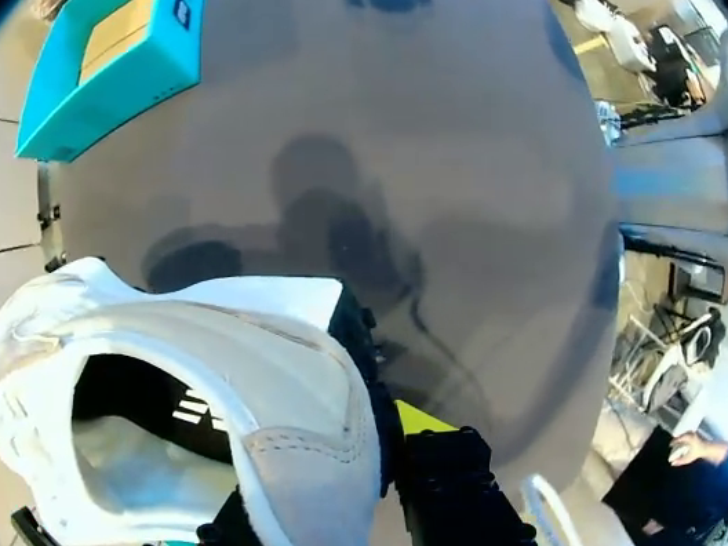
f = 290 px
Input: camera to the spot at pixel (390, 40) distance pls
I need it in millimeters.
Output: 310 mm.
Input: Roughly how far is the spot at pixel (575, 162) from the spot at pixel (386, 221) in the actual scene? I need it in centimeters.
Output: 33.5 cm.
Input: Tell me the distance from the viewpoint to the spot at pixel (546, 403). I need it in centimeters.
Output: 41.5 cm.
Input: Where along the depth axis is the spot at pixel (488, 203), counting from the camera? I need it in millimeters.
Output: 355 mm.
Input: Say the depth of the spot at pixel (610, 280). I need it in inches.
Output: 15.4 in.
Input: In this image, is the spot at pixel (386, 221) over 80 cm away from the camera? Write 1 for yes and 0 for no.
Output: 0
